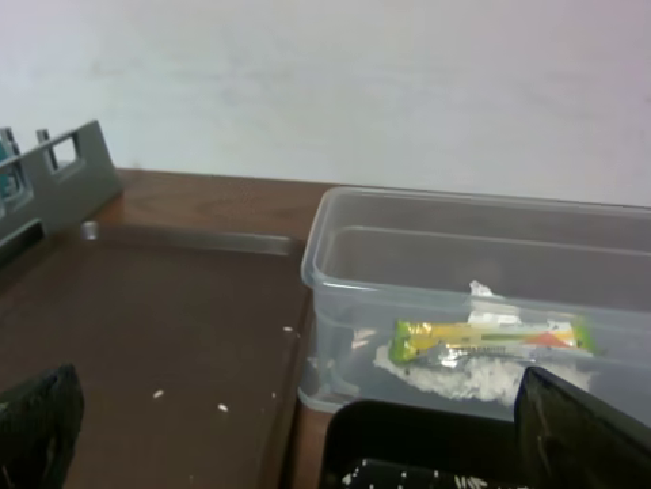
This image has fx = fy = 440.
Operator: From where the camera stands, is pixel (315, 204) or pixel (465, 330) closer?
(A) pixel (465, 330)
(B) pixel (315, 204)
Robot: (A) pixel (465, 330)
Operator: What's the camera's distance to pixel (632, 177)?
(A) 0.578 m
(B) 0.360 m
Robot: (A) 0.578 m
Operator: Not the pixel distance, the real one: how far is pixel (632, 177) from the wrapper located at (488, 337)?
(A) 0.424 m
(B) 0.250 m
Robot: (A) 0.424 m
